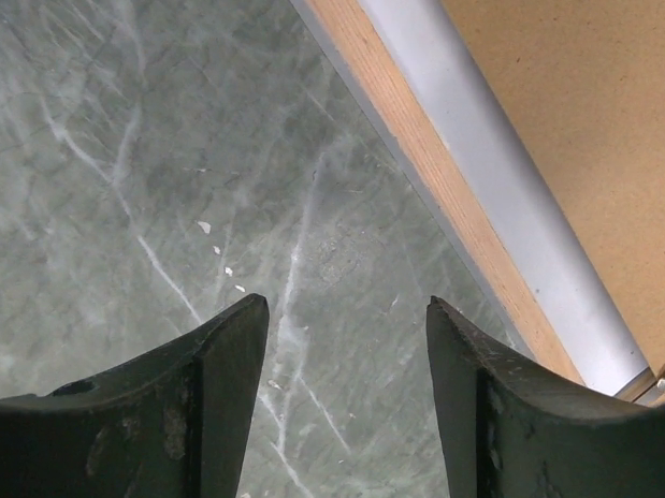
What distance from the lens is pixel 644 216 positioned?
18.6 centimetres

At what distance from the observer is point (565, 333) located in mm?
236

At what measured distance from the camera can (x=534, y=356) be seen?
0.791ft

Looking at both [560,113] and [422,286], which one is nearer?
[560,113]

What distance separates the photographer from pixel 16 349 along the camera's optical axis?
0.608ft

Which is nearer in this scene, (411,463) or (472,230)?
(472,230)

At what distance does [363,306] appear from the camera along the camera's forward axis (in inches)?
8.44

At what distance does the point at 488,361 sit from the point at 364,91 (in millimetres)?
109

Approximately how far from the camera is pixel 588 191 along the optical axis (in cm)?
18.7

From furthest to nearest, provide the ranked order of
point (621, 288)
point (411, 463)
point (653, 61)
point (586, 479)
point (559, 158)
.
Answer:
1. point (411, 463)
2. point (621, 288)
3. point (559, 158)
4. point (653, 61)
5. point (586, 479)

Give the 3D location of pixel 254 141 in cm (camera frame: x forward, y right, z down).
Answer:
(17.9, -2.9, -4.1)

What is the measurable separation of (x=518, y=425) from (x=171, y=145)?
153 mm

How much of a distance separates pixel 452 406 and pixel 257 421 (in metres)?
0.145

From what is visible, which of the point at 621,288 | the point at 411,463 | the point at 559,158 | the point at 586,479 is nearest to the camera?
the point at 586,479

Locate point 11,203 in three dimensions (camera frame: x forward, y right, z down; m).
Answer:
(0.168, -0.111, -0.016)

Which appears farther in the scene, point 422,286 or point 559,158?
point 422,286

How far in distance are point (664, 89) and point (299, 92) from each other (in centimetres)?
13.6

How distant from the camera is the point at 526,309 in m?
0.213

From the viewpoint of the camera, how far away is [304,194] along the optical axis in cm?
19.0

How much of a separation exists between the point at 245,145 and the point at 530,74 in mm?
112

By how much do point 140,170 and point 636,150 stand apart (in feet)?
0.625

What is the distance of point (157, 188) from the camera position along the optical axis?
17.7 centimetres

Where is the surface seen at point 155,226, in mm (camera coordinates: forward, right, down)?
(181, -67, -8)
